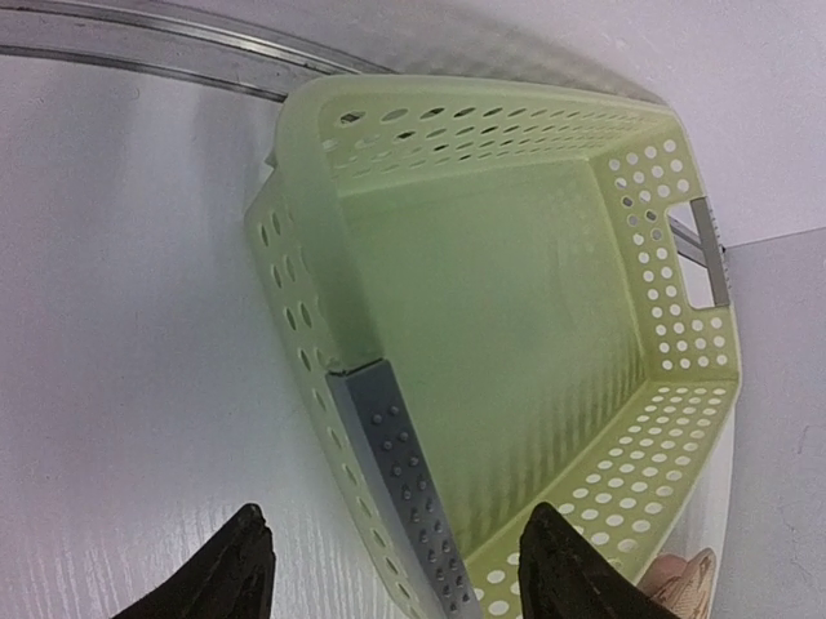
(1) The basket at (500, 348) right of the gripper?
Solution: Yep
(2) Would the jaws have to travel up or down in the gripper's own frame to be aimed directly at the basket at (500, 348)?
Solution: Down
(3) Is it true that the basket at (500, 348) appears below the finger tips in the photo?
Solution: Nope
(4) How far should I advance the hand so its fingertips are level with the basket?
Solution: 13.2 cm
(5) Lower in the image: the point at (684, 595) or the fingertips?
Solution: The point at (684, 595)
